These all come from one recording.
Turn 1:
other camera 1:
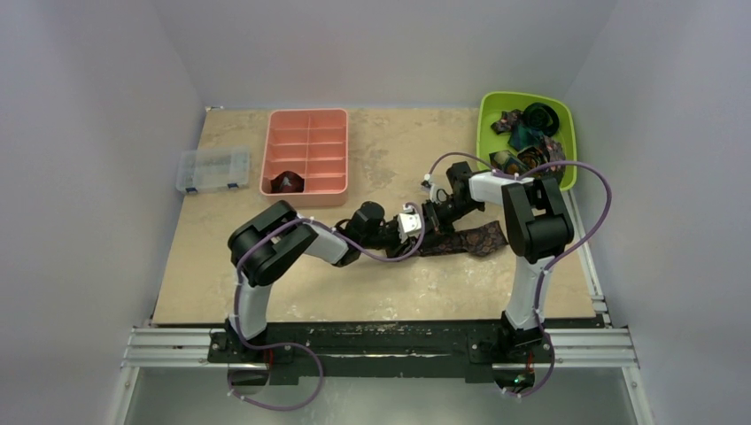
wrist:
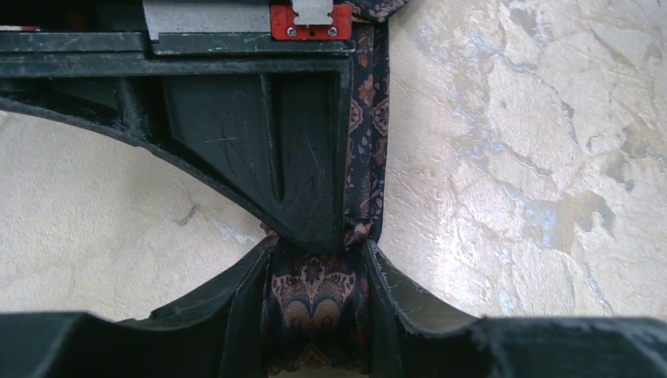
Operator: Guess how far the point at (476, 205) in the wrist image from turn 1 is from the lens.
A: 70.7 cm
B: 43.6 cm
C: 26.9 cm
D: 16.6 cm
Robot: D: 16.6 cm
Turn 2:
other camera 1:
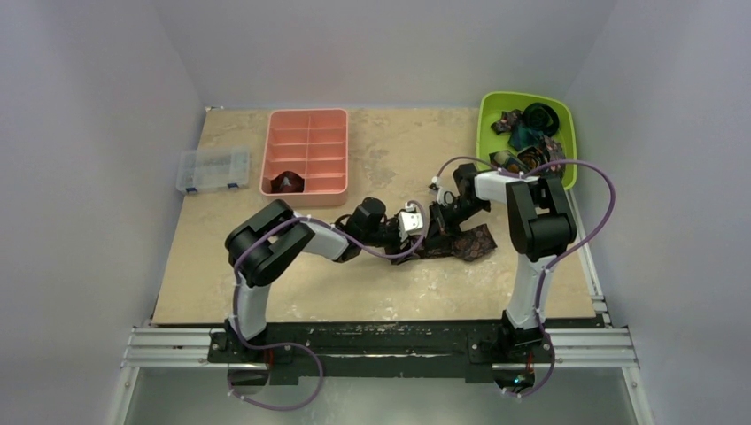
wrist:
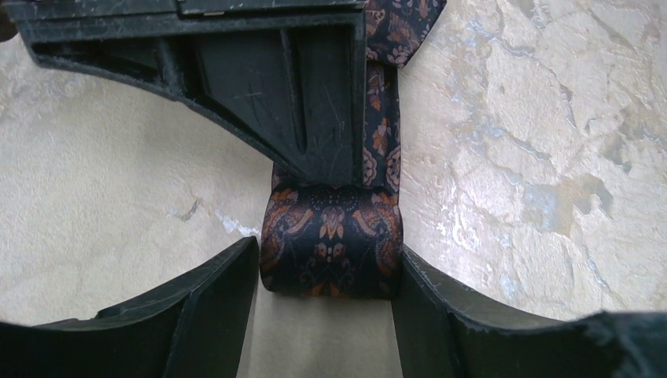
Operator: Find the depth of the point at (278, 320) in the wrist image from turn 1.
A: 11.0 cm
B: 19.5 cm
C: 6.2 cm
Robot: A: 11.0 cm
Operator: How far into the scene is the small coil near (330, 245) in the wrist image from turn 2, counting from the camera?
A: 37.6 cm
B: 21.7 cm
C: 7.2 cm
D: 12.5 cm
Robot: D: 12.5 cm
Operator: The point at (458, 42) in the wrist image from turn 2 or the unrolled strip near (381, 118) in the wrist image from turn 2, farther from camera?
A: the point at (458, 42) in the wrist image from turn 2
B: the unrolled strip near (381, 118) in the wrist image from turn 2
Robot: A: the point at (458, 42) in the wrist image from turn 2
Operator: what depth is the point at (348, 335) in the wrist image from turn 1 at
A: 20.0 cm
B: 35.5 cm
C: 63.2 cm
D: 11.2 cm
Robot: D: 11.2 cm
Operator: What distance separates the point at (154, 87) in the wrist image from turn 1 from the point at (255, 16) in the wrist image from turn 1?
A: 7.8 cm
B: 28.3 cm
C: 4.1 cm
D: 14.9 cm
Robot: C: 4.1 cm
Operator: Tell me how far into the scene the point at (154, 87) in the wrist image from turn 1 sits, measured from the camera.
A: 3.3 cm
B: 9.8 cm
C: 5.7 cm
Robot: B: 9.8 cm
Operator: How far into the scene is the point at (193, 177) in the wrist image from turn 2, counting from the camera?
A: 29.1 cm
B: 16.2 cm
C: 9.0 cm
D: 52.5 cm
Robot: B: 16.2 cm
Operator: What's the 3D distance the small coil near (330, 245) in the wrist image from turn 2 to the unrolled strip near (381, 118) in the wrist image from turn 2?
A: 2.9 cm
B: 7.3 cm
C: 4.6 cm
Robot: B: 7.3 cm
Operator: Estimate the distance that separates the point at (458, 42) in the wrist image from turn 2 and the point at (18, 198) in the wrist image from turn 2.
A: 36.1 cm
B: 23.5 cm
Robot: B: 23.5 cm
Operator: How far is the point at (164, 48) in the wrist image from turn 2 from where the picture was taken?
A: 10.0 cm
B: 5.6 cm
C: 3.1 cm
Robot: A: 10.0 cm
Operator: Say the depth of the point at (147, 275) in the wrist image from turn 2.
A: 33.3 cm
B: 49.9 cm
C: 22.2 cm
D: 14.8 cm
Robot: D: 14.8 cm
